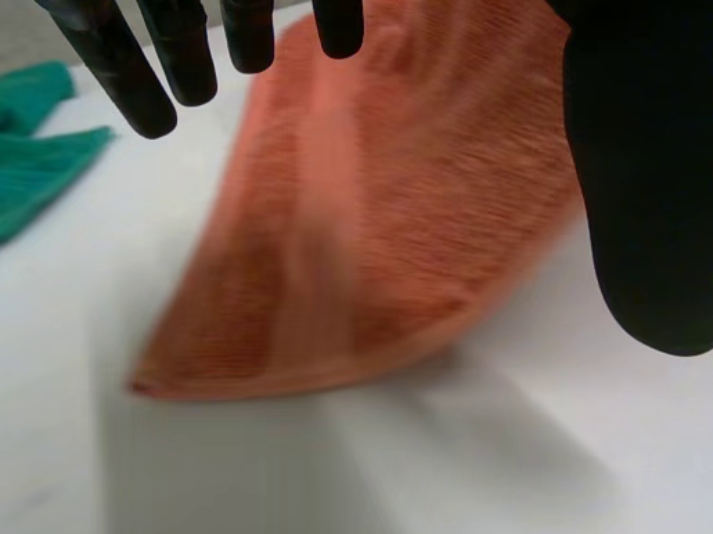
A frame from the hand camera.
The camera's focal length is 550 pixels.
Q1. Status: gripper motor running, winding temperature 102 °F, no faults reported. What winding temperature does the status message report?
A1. 102 °F

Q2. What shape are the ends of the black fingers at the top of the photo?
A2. Their ends are rounded.

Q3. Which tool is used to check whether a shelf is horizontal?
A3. A spirit level

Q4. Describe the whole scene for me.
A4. A reddish-orange cloth hangs or lies in front of the camera over a pale, smooth surface, with part of a teal cloth off to the left. Black gripper fingers reach in from the top and right edges. The picture is rather blurry.

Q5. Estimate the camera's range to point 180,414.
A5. Around 6.5 in.

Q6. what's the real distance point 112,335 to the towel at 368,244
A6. Around 4.0 in.

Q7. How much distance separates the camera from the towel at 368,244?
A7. Around 8.4 in.

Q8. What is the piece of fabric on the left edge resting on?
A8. It is resting on a white surface.

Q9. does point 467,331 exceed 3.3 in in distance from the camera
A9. Yes.

